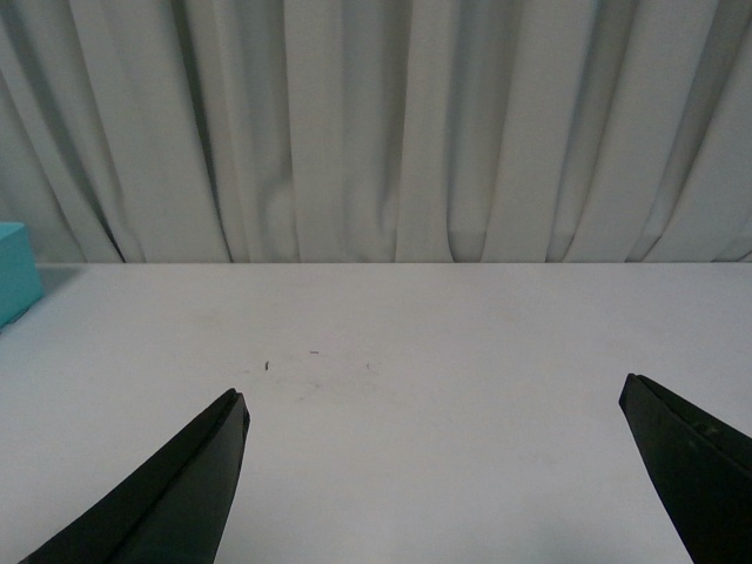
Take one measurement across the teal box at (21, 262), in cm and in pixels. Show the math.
Actual size ≈ 11.4 cm
Edge pixels: (21, 223), (21, 314)
Size in the image = 314 - 223 = 91 px
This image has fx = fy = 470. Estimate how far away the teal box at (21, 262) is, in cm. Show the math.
Distance from the camera = focal length × actual size / size in the image = 470 × 11.4 / 91 = 58.9 cm
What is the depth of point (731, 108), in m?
0.533
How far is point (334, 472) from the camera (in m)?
0.384
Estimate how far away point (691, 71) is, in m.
0.512
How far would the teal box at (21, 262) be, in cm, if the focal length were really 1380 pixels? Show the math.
Distance from the camera = focal length × actual size / size in the image = 1380 × 11.4 / 91 = 172.9 cm
